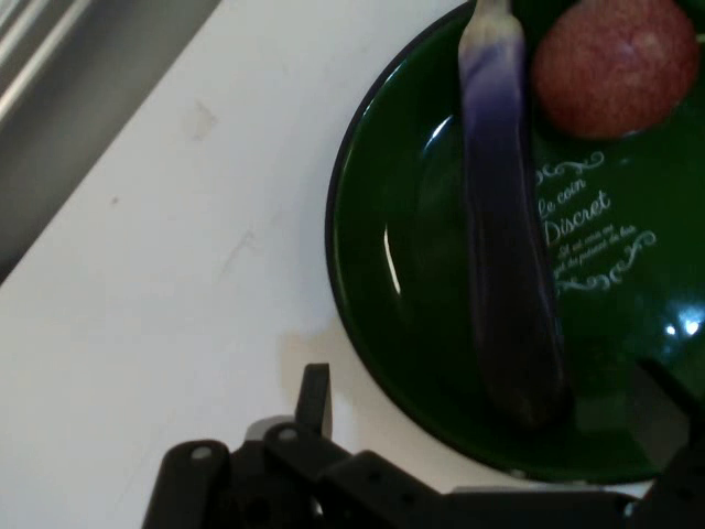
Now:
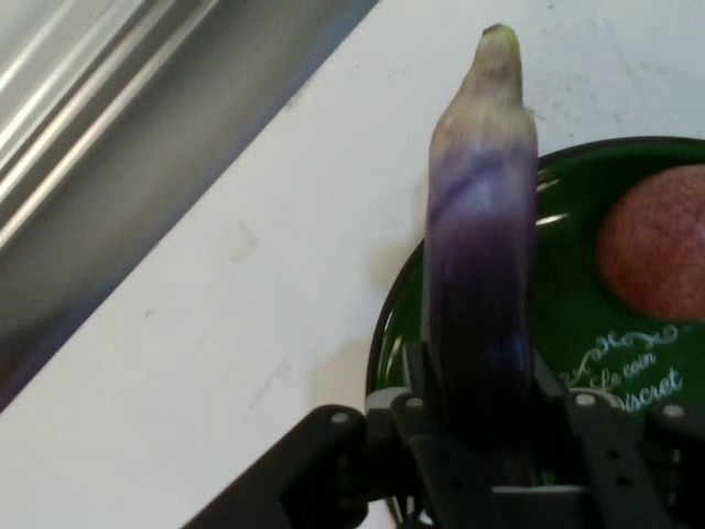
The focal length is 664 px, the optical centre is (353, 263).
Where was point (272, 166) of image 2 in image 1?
[227, 43]
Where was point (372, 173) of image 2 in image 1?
[321, 40]
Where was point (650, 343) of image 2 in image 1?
[580, 170]
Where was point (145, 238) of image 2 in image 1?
[112, 126]
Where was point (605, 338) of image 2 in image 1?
[540, 171]
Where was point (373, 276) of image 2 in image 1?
[329, 136]
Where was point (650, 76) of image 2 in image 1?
out of view
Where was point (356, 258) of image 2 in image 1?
[311, 122]
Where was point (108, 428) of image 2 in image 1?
[93, 304]
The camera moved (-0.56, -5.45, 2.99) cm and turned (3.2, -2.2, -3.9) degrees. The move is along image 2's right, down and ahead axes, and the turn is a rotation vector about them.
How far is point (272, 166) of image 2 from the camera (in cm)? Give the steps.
Same point in image 1: (227, 43)
Lens distortion: small
With the camera's turn undone = (227, 43) rotated by (-3.2, 2.2, 3.9) degrees = (269, 78)
Parallax in y = 78 - 166 = -88 px
Pixels from centre = 78 - 263 = -185 px
Depth = (focal length × move down - pixels from centre × move ahead) / parallax = (664 × (-5.45) - (-185) × 2.99) / (-88) = (-3618.8 - (-553.15)) / (-88) = -3065.65 / (-88) = 34.8 cm
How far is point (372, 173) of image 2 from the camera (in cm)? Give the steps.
Same point in image 1: (321, 40)
Lens distortion: small
With the camera's turn undone = (321, 40) rotated by (-3.2, 2.2, 3.9) degrees = (361, 80)
Parallax in y = 80 - 173 = -93 px
Pixels from centre = 80 - 263 = -183 px
Depth = (focal length × move down - pixels from centre × move ahead) / parallax = (664 × (-5.45) - (-183) × 2.99) / (-93) = (-3618.8 - (-547.17)) / (-93) = -3071.63 / (-93) = 33.0 cm
